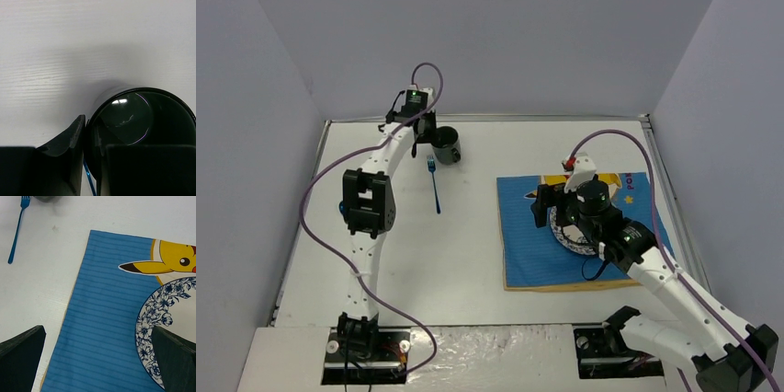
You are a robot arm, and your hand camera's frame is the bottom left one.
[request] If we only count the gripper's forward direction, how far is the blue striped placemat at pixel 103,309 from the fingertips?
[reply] Something like 14.5 cm.
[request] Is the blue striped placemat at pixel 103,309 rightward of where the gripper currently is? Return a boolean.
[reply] true
